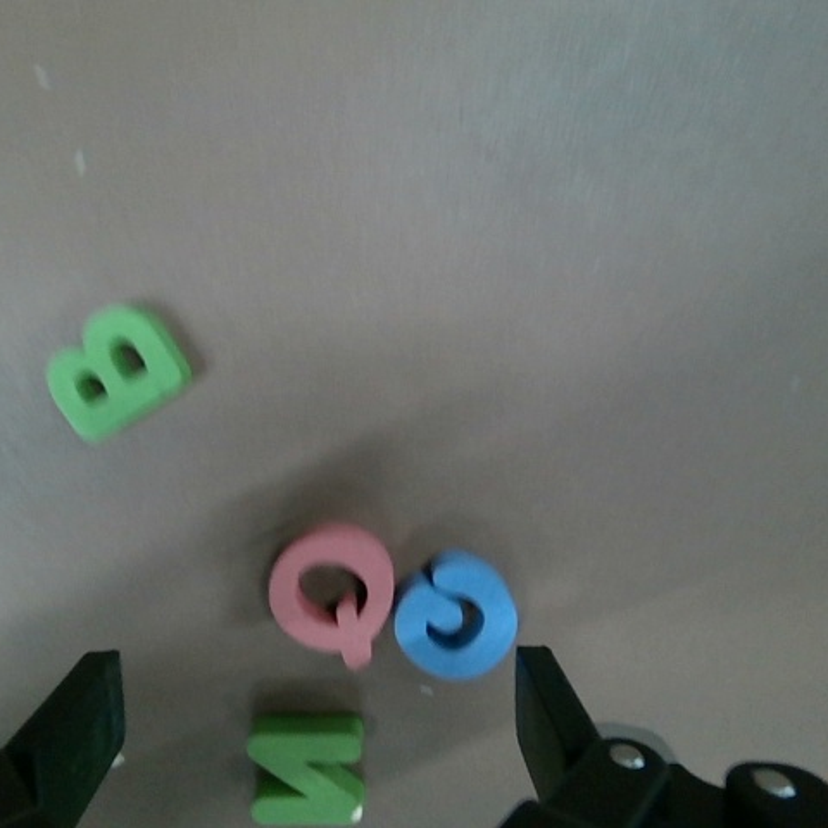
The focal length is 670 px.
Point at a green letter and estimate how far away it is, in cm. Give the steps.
Pixel: (130, 366)
Edge pixels: (60, 406), (166, 332)
Size in pixels = √((166 - 60)² + (406 - 332)²) = 129 px
Physical size ≈ 3.3 cm
Depth = focal length × physical size / size in pixels = 670 × 3.3 / 129 = 17.1 cm
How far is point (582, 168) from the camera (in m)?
0.154
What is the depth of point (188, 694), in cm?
18.6
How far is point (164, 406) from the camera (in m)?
0.169
